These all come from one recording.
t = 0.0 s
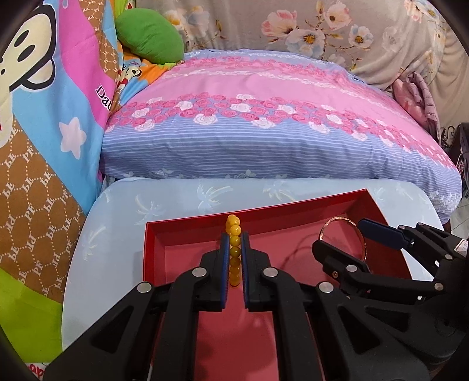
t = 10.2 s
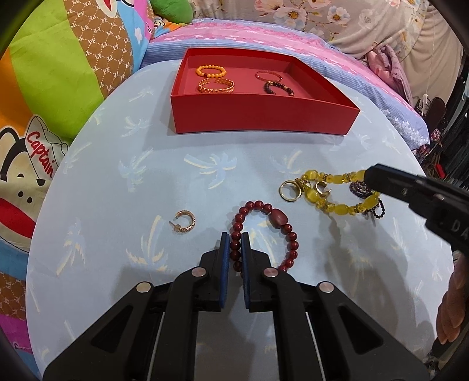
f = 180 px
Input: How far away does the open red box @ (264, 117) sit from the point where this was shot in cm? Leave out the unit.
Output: 18.9
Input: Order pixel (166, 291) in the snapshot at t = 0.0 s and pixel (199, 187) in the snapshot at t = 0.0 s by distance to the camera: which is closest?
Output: pixel (166, 291) in the snapshot at t = 0.0 s
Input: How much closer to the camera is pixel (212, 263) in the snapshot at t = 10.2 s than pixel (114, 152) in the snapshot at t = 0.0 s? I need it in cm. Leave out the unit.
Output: 16.5
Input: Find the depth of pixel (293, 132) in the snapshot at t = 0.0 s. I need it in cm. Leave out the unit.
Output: 26.2
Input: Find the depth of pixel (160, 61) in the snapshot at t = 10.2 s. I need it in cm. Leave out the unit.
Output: 39.0
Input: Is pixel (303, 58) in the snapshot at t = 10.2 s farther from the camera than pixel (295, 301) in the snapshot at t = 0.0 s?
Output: Yes.
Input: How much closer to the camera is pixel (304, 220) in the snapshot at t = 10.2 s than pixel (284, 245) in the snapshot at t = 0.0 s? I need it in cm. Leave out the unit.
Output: 3.0
